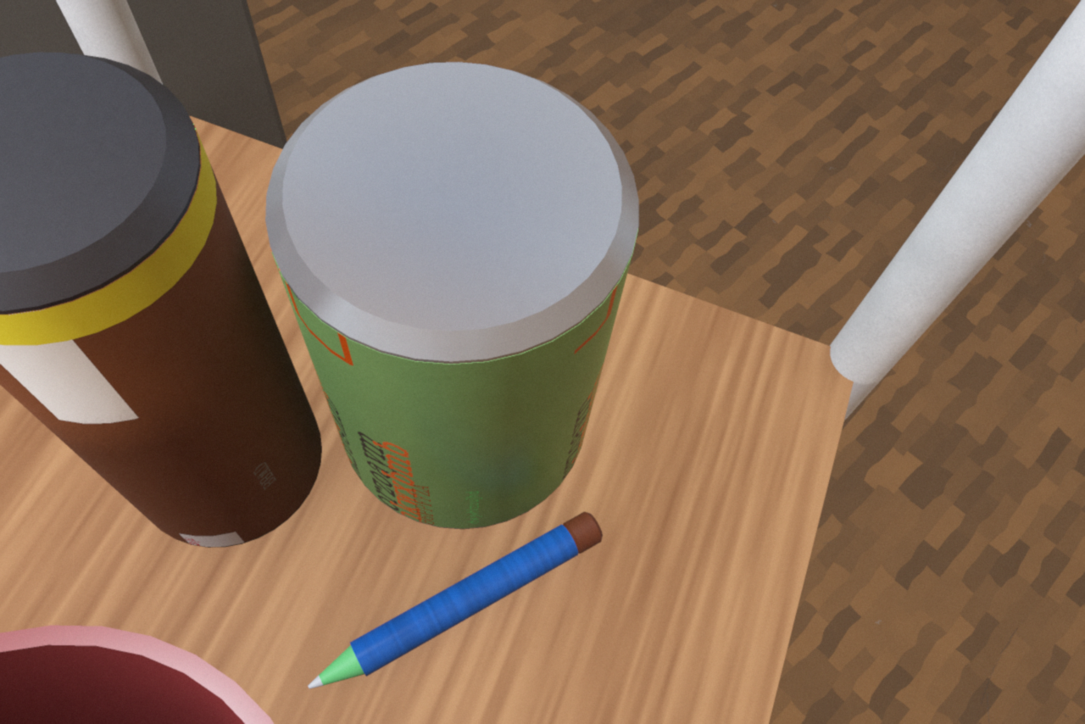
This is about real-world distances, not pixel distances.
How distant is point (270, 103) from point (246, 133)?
2.3cm

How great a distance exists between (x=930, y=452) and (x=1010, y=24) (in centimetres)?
46.9

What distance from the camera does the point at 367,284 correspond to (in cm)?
15.9

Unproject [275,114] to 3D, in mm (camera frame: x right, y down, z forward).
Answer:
(-167, -155, 547)

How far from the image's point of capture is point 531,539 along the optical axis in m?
0.251

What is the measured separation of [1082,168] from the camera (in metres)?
0.746

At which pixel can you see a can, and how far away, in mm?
(455, 281), 161 mm

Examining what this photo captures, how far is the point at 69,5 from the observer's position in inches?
10.71

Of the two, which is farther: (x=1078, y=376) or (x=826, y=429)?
(x=1078, y=376)

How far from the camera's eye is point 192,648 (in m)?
0.232

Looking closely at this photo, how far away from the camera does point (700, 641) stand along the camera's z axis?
241 millimetres

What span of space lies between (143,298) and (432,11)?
714 mm

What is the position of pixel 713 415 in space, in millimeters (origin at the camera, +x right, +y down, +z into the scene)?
(53, 17, 273)

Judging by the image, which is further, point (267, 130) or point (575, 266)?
point (267, 130)

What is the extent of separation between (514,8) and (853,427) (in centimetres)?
47.5

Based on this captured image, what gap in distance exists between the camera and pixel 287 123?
2.348 feet

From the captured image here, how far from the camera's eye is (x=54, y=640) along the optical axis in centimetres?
13.7
